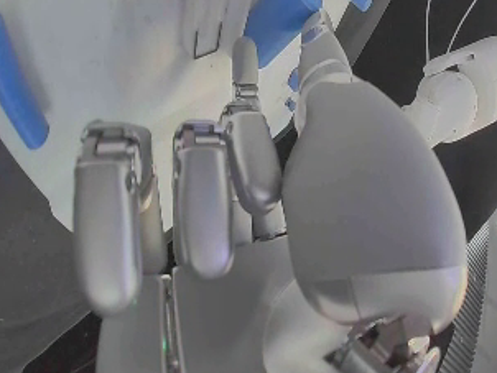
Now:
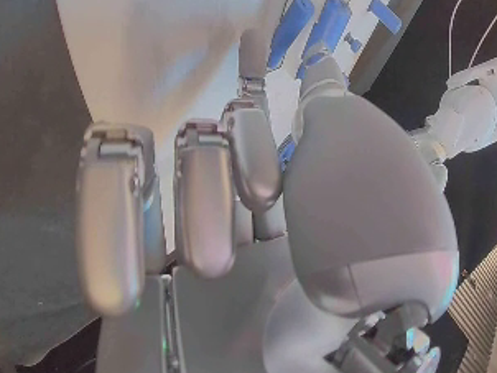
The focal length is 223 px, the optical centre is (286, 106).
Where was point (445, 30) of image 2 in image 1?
[422, 13]
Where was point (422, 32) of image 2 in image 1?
[398, 16]
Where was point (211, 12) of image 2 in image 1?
out of view
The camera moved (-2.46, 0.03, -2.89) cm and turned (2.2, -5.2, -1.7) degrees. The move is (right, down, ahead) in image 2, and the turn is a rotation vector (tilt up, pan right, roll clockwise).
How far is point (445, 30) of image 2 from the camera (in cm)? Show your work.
In image 1: (422, 13)
Lens distortion: too large to triangulate
Depth by eye ≈ 58.8 cm
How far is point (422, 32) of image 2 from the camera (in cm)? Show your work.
In image 1: (398, 16)
Lens distortion: too large to triangulate
Depth by eye ≈ 64.1 cm
